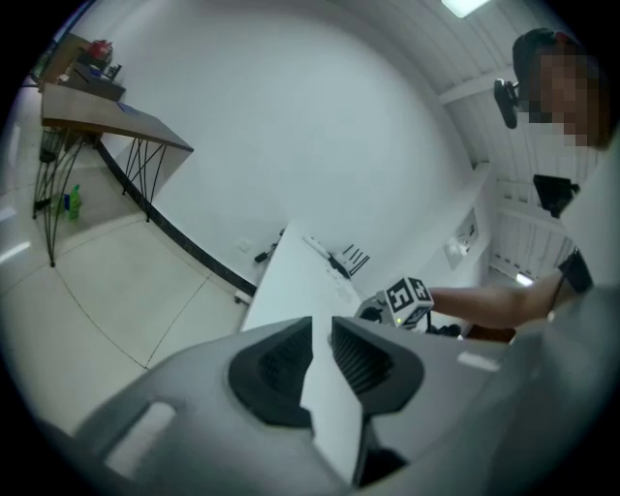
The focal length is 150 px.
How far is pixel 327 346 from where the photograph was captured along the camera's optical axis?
0.32 m

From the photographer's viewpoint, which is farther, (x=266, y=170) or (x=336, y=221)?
(x=336, y=221)

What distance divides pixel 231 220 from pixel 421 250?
1718 mm

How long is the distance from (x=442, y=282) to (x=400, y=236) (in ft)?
2.62

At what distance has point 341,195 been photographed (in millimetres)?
1088

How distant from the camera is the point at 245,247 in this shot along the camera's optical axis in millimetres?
1112

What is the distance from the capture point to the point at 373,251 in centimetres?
128.6

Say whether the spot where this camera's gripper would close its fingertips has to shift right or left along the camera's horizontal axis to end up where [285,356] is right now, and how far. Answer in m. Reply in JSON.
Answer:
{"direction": "left", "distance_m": 0.026}

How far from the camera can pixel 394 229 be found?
1.24 meters

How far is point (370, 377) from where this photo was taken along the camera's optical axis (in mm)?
61

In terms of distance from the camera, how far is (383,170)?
105.2cm

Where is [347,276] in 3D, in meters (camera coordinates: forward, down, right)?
(1.007, 0.223, 0.222)

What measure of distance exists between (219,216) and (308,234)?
723 millimetres

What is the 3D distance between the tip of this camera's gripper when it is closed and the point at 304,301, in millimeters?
327

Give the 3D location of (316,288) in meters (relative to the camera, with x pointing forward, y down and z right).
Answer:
(0.545, 0.165, 0.002)

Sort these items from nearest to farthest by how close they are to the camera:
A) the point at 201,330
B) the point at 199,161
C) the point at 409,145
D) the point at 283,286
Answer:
the point at 283,286 → the point at 201,330 → the point at 199,161 → the point at 409,145

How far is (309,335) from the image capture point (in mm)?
101

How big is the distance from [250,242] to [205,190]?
0.55m

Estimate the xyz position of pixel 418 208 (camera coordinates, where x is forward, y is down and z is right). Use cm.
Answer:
(120.5, -34.6, 98.1)

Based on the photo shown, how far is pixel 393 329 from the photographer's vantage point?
7.6 cm

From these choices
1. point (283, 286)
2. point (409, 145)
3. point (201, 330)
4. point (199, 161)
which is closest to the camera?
point (283, 286)

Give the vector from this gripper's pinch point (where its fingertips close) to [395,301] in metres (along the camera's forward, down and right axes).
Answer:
(0.150, 0.060, 0.151)

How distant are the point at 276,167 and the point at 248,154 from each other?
23.0 cm

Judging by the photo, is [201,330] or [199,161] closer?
[201,330]

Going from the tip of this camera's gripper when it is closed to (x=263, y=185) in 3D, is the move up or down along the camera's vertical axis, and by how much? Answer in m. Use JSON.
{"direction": "up", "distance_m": 0.487}

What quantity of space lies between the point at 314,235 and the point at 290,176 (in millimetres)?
490
